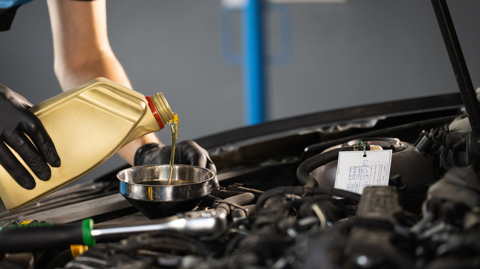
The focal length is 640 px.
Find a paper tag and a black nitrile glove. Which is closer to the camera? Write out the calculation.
Paper tag: at (362, 169), depth ≈ 86.0 cm
Black nitrile glove: at (181, 156), depth ≈ 103.0 cm
Comparison: 86.0 < 103.0
Closer: paper tag
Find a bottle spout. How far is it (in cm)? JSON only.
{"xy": [160, 109], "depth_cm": 87.7}
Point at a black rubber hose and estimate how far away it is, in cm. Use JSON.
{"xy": [318, 163], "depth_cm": 87.9}
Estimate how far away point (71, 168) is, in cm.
88.8
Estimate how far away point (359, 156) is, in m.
0.870
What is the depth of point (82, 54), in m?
1.312
